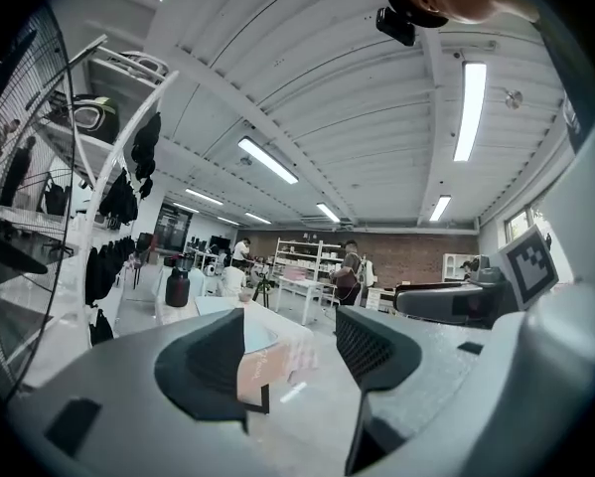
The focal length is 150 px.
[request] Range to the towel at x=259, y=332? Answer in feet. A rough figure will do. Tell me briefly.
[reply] 2 feet, roughly.
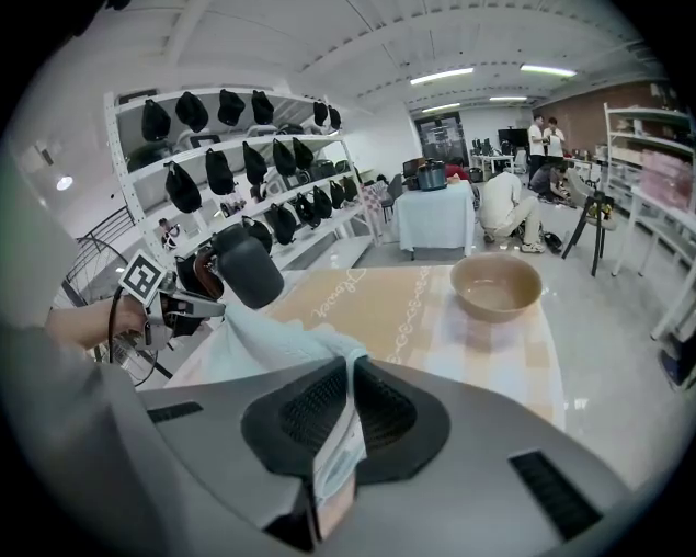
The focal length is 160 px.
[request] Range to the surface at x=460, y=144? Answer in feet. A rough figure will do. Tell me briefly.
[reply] 12 feet, roughly.
